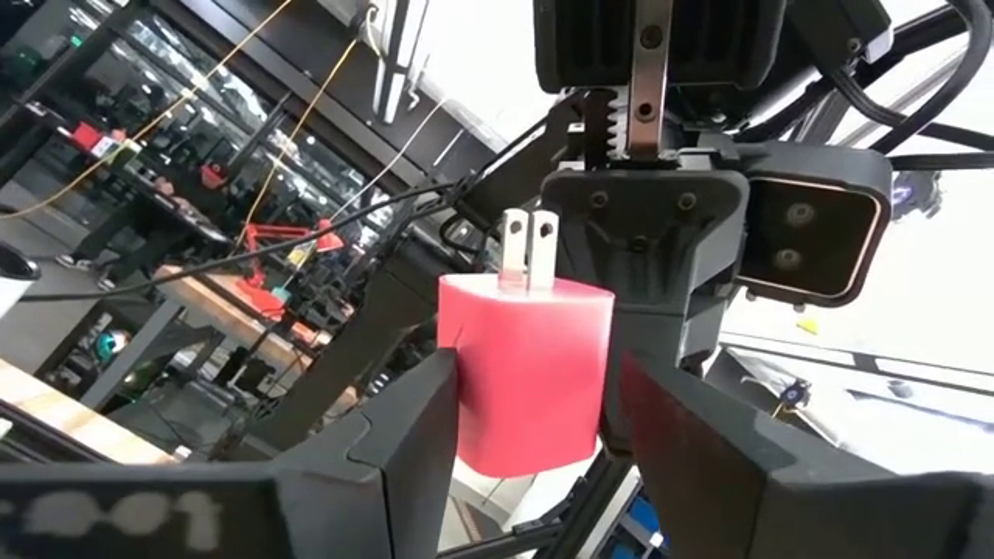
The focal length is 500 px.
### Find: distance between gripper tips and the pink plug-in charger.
Roughly 8 millimeters.

